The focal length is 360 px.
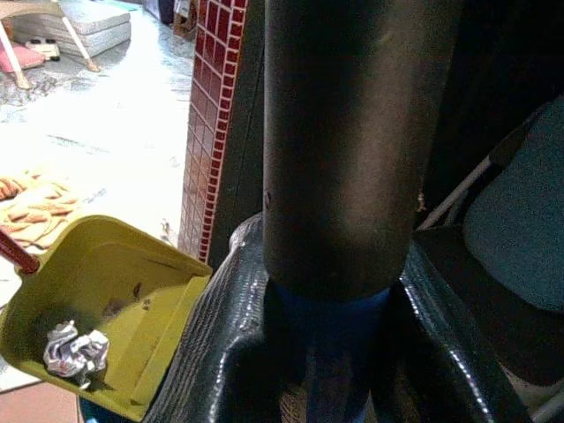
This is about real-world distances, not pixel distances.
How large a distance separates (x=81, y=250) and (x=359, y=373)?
24.96 inches

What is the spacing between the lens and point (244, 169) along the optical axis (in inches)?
27.12

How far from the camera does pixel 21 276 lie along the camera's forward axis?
1.604ft

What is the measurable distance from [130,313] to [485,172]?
84.8 centimetres

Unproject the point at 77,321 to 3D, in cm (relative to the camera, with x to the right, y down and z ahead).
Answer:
(-33.7, 18.1, 59.1)

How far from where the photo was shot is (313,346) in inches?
2.55

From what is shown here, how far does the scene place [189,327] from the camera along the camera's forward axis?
0.06 metres

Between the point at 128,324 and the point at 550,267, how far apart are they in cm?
80.2

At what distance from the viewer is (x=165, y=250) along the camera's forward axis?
66.9 cm

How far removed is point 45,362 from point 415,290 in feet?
2.08

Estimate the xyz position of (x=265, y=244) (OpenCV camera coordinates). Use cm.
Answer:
(-0.3, 0.6, 6.4)

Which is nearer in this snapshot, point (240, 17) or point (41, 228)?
point (240, 17)

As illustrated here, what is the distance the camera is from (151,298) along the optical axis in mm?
656

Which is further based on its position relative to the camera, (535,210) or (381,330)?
(535,210)

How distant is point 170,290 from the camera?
2.215 feet

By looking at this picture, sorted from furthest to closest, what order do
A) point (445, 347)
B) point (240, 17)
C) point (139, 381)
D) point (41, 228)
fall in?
point (41, 228) > point (139, 381) > point (240, 17) > point (445, 347)

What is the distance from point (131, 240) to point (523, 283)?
2.533 feet

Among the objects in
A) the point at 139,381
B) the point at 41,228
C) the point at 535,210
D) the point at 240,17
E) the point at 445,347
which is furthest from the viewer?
the point at 41,228

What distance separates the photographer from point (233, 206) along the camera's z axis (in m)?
0.74

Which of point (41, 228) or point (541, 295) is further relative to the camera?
point (41, 228)

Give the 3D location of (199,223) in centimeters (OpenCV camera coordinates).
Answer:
(-18.4, 2.7, 79.5)

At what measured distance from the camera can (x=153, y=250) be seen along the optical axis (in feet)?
2.19
